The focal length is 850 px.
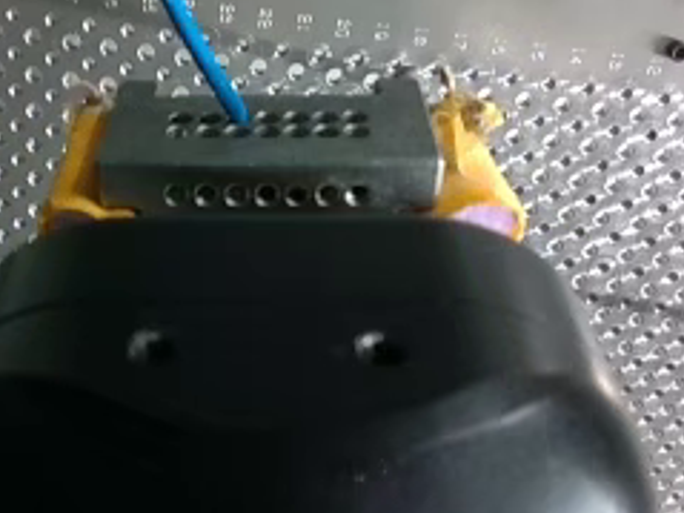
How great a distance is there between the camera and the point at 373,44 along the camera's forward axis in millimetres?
454

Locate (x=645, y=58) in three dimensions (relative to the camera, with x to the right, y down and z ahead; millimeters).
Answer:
(153, -100, 464)

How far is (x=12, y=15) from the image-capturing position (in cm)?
43.8

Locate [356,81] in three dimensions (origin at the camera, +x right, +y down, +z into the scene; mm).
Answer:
(7, -93, 463)

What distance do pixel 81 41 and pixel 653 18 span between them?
0.291 meters

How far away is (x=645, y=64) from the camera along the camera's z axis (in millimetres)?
466

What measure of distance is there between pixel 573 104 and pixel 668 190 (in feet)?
0.250

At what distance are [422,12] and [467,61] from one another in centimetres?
3.6

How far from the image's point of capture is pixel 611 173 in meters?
0.494

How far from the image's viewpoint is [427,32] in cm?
45.3

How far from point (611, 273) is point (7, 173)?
35.5cm

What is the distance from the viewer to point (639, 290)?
0.530 metres

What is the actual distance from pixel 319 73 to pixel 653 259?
0.222 m

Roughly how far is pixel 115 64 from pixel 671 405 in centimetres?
39.9

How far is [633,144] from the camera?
1.599ft

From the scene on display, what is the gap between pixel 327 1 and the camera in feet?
1.452

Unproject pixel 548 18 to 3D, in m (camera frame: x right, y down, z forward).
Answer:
(0.102, -0.119, 0.453)

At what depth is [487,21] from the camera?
0.452 meters
